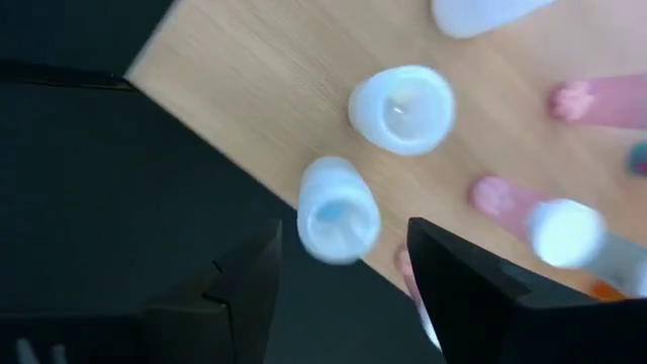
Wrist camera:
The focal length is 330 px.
Q1. For the spot at 88,287 and the spot at 428,97, which is farther from the camera?
A1. Of the pair the spot at 88,287 and the spot at 428,97, the one farther out is the spot at 88,287.

Q2. Between the spot at 516,246 and the spot at 140,80, what's closest to the camera?
A2. Between the spot at 140,80 and the spot at 516,246, the nearer to the camera turns out to be the spot at 140,80.

Q3. how much further is the spot at 209,83 than the spot at 452,268 from the cam
A3. The range offset of the spot at 209,83 beyond the spot at 452,268 is 0.093 m.

Q4. Can you tell how far the spot at 541,250 is from the camera?
A4. Relative to the camera, the spot at 541,250 sits at a depth of 0.127 m.

